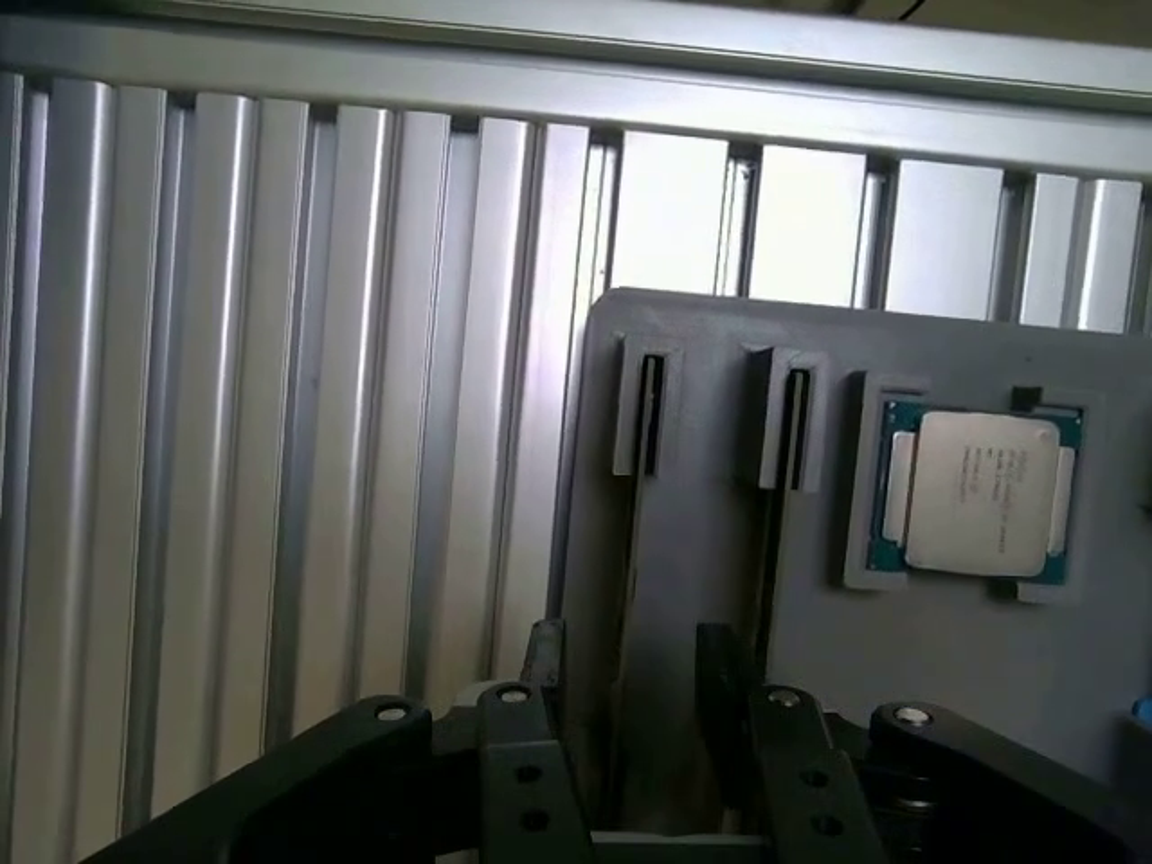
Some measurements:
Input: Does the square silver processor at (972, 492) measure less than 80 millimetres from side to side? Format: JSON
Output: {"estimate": true}
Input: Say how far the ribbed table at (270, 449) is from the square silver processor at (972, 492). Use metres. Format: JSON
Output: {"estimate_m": 0.193}
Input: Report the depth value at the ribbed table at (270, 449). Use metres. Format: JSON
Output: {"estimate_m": 0.204}
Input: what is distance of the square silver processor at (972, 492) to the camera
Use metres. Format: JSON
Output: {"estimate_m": 0.184}
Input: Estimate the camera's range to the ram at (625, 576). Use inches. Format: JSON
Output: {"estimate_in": 7.7}
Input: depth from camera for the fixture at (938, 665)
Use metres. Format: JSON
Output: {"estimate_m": 0.199}
